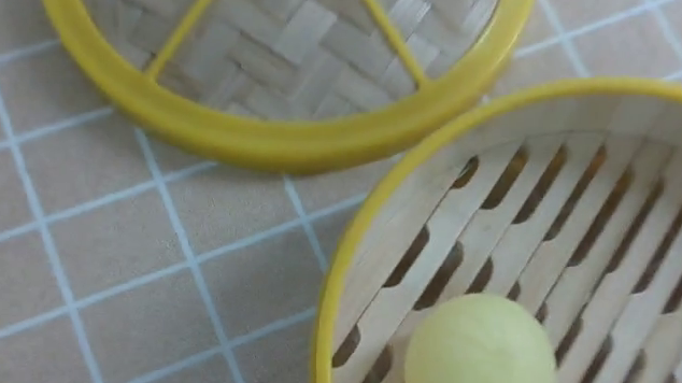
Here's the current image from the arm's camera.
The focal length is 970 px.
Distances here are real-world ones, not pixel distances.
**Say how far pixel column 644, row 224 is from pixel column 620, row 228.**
Approx. 10 mm.

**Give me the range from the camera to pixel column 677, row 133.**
Approx. 367 mm.

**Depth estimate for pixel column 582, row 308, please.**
Approx. 369 mm.

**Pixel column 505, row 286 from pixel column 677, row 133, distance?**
Approx. 90 mm.

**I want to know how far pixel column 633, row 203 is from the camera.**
Approx. 384 mm.

